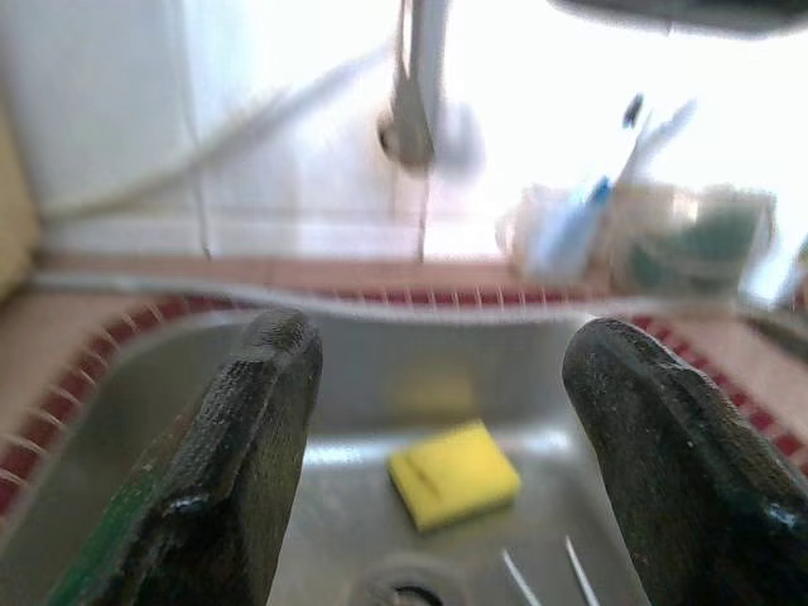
the yellow sponge width across ... 3.9 inches
the yellow sponge depth value ... 16.5 inches
